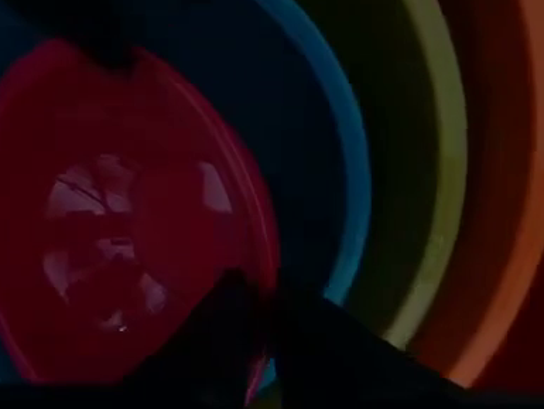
What is the true 3D distance from pixel 336,26 to the small pink bowl at 115,231? No need to be exact.
0.09 m
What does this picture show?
A dim close-up shows shiny, colorful bowls nested together, with dark gripper parts in front of them.
How far away from the viewer does the small pink bowl at 115,231 sit? No need to be exact.
0.13 m
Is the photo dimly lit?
Yes, the photo is quite dark.
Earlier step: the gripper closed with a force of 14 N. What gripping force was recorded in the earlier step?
14 N
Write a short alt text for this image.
Dark close-up view of nested colorful bowls.
